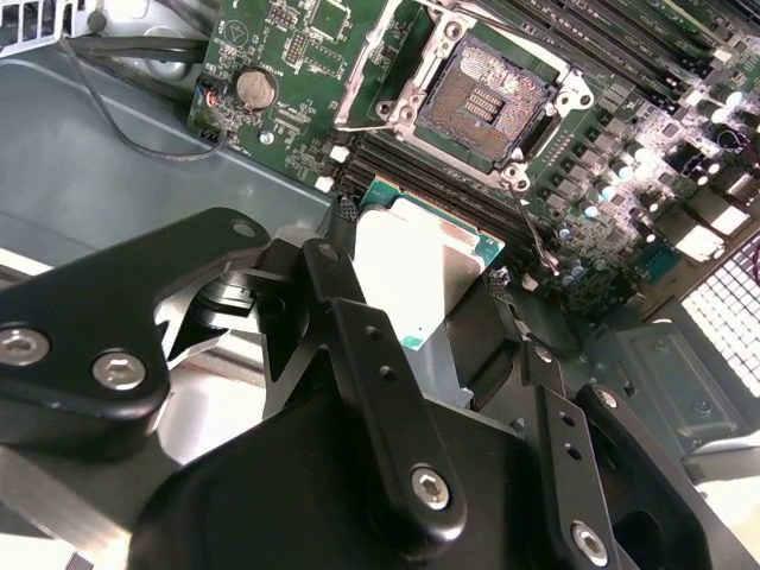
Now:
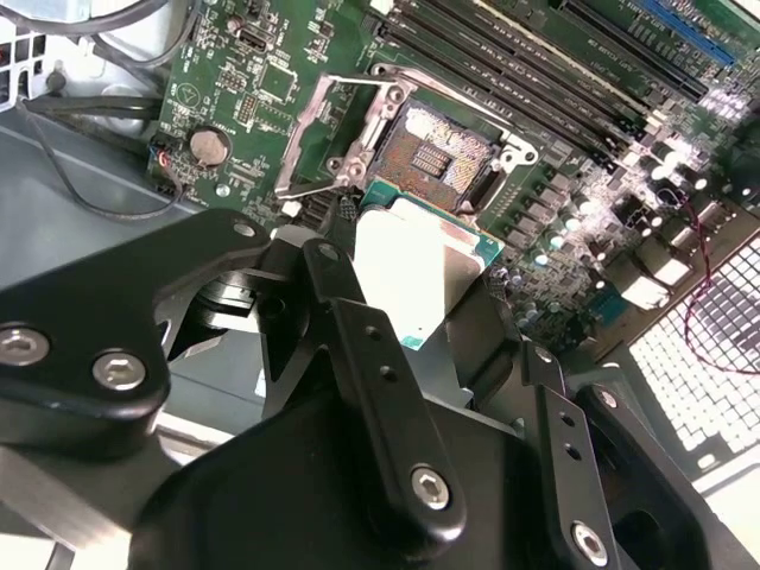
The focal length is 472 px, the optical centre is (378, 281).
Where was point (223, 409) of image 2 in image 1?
hidden
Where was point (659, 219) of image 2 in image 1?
[716, 166]
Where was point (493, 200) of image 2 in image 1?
[545, 147]
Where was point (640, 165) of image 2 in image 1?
[698, 109]
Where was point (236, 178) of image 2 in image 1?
[281, 124]
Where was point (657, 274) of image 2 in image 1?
[713, 223]
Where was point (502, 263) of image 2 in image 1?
[549, 218]
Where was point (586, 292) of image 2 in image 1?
[633, 248]
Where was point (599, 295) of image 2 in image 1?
[646, 251]
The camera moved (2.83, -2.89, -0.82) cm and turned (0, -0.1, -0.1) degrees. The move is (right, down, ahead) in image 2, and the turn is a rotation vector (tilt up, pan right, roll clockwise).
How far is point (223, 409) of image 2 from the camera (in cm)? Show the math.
Same point in image 1: hidden, so can't triangulate
Depth by eye ≈ 18.8 cm
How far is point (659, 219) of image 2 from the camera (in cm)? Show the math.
Same point in image 1: (716, 166)
Lens distortion: small
Corrected for the turn = (716, 166) rotated by (0, 0.1, 0.1) degrees = (717, 166)
Disparity in x = 717 - 659 = 58 px
Pixels from centre = 717 - 378 = 339 px
Depth = (focal length · move right - pixels from centre · move ahead) / disparity = (472 · 2.83 - 339 · (-0.82)) / 58 = (1335.76 - (-277.98)) / 58 = 1613.74 / 58 = 27.8 cm
